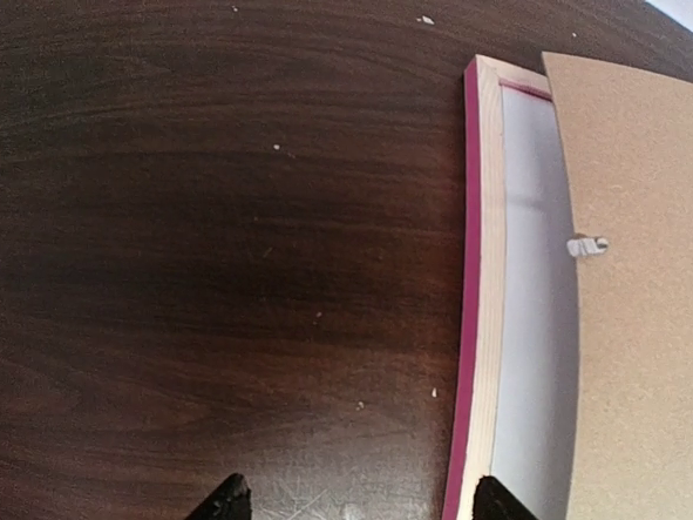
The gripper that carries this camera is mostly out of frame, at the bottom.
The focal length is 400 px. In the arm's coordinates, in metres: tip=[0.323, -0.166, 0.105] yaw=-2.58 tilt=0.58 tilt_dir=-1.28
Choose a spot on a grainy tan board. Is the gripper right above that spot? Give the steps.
Grainy tan board: pixel (653, 294)
Spot straight below the gripper: (328, 427)
Error right in the picture ≈ 0.146 m
Error up in the picture ≈ 0.062 m
Picture right, in the arm's axes = (cos(yaw), sin(yaw)) = (cos(-2.58), sin(-2.58)) = (-0.846, -0.533)
Picture up, in the arm's axes = (-sin(yaw), cos(yaw)) = (0.533, -0.846)
Move = error right · picture right + error up · picture up = 0.146 · (-0.846, -0.533) + 0.062 · (0.533, -0.846) = (-0.090, -0.130) m
Goal = tip + move = (0.323, -0.166) + (-0.090, -0.130) = (0.233, -0.296) m
Length of the move = √((-0.090)² + (-0.130)²) = 0.158 m
Lined up (within 0.02 m)? 0.158 ≥ 0.02, so no
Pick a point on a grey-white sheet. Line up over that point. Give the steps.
Grey-white sheet: pixel (536, 329)
Spot straight below the gripper: (328, 427)
Error right in the picture ≈ 0.117 m
Error up in the picture ≈ 0.049 m
Picture right, in the arm's axes = (cos(yaw), sin(yaw)) = (cos(-2.58), sin(-2.58)) = (-0.846, -0.533)
Picture up, in the arm's axes = (-sin(yaw), cos(yaw)) = (0.533, -0.846)
Move = error right · picture right + error up · picture up = 0.117 · (-0.846, -0.533) + 0.049 · (0.533, -0.846) = (-0.073, -0.104) m
Goal = tip + move = (0.323, -0.166) + (-0.073, -0.104) = (0.250, -0.270) m
Length of the move = √((-0.073)² + (-0.104)²) = 0.127 m
Already lined up (within 0.02 m)? 0.127 ≥ 0.02, so no
